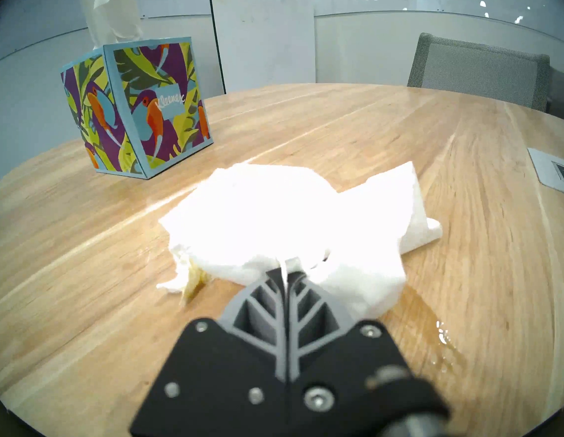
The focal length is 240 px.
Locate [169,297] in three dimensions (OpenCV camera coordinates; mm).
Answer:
(-57, 40, 118)

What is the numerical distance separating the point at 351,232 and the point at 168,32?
216.2 centimetres

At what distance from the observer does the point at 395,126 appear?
32.9cm

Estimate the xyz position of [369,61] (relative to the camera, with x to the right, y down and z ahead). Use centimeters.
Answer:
(89.1, -158.7, 223.1)

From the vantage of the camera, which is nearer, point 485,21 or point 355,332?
point 355,332

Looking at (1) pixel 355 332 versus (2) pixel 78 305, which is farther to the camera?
(2) pixel 78 305

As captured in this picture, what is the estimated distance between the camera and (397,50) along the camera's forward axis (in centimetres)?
200.6

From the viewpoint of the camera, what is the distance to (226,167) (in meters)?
0.246

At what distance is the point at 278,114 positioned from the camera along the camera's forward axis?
0.429 metres

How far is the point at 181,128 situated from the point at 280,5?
7.763 ft

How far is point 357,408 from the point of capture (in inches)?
1.80

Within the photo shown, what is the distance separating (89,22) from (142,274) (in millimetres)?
259

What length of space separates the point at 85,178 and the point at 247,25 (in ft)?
6.814

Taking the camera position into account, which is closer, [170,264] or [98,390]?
[98,390]

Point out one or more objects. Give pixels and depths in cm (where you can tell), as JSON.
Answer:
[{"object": "crumpled white tissue", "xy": [272, 220]}, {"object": "colourful tissue box", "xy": [135, 107], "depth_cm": 20.7}]

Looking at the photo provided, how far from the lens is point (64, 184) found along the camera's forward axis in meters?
0.257

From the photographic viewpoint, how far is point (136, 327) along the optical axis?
0.105m

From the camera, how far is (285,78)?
2219 mm
